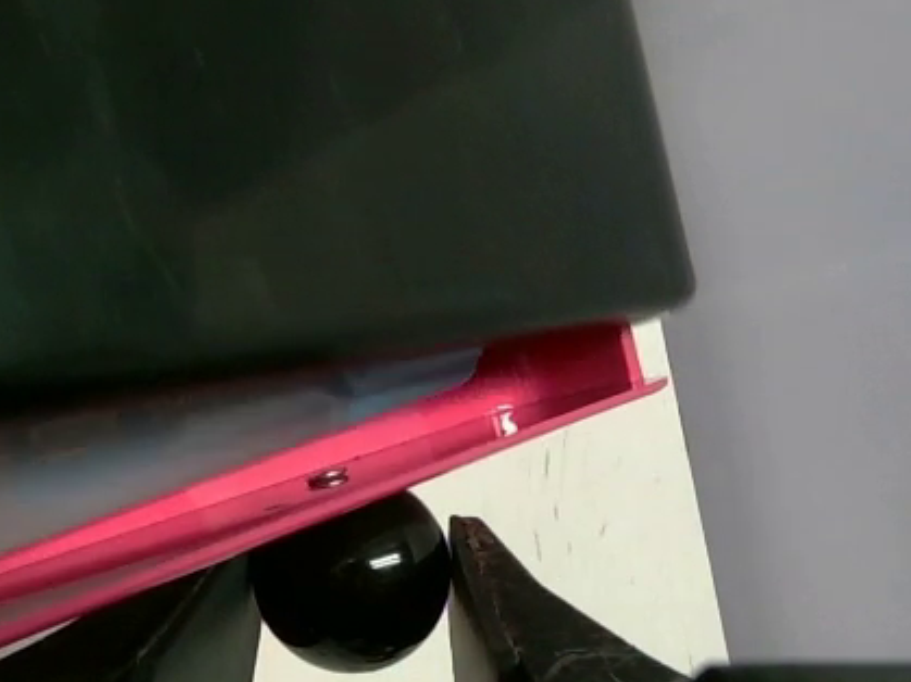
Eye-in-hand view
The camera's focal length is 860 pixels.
distance from fingertips to the top drawer located at [227, 528]: 2.9 centimeters
